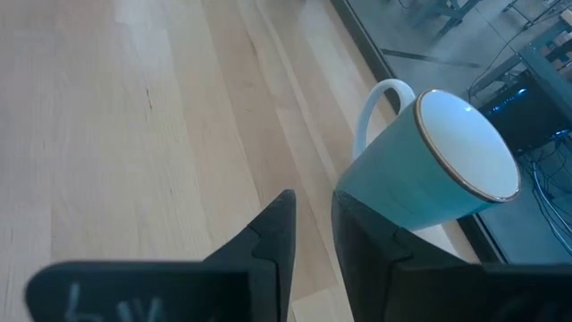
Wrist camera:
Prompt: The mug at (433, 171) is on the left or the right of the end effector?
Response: That's right.

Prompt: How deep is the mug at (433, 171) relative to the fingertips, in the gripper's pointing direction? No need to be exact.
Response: It's 8 centimetres.

